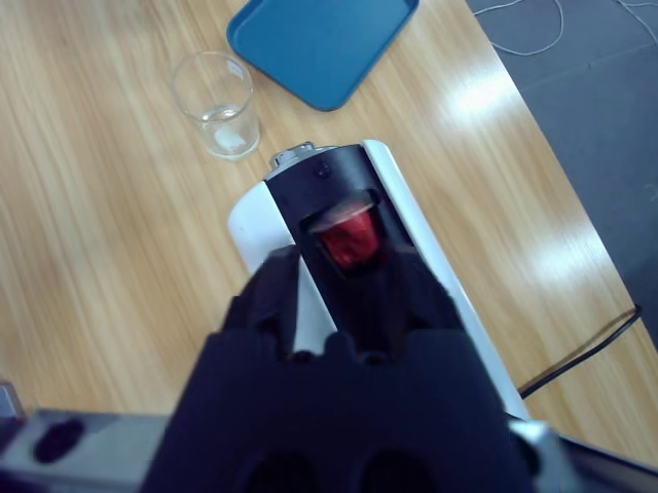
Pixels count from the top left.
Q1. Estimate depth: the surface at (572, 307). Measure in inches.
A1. 15.1

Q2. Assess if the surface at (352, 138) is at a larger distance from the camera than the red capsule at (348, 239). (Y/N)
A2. Y

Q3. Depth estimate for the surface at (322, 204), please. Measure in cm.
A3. 12.9

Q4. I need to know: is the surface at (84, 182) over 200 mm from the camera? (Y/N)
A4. Y

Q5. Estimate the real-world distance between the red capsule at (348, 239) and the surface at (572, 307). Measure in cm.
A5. 39.7

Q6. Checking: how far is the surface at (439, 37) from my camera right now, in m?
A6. 0.407

